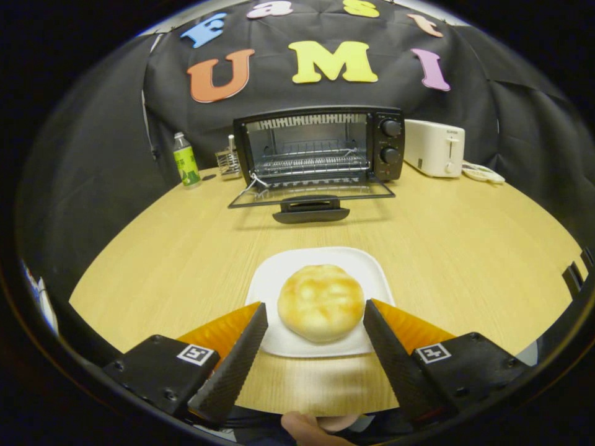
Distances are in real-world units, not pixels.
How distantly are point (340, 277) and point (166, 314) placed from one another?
0.209 metres

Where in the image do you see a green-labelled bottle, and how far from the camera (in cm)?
[185, 161], 51.2 cm

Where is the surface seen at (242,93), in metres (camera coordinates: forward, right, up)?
(0.636, -0.237, 0.603)

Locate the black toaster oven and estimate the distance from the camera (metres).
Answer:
[320, 145], 0.555 metres

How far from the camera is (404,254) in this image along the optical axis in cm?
22.1

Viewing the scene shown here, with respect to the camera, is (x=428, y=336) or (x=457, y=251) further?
(x=457, y=251)

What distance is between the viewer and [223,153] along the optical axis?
1.739 ft

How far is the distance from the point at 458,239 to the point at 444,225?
39 millimetres

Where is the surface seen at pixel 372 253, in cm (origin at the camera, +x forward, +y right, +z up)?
(23.3, 9.1, -4.2)

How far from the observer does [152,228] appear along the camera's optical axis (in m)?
0.380

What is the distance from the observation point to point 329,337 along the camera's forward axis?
12.7cm

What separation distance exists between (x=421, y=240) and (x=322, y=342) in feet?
0.647

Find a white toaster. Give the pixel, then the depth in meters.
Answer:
[434, 148], 0.376 meters

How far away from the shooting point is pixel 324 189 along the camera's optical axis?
1.343 ft

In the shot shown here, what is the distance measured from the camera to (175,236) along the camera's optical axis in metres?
0.331

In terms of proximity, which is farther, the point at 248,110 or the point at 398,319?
the point at 248,110

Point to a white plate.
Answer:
[286, 272]

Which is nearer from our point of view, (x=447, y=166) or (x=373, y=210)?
(x=373, y=210)

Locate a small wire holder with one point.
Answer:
(229,162)

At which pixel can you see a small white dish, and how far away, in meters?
(481, 173), 0.398 meters

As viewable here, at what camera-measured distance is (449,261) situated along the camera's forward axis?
0.637 feet

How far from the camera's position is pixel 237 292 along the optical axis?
0.207m

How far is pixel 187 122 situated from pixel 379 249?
919 millimetres
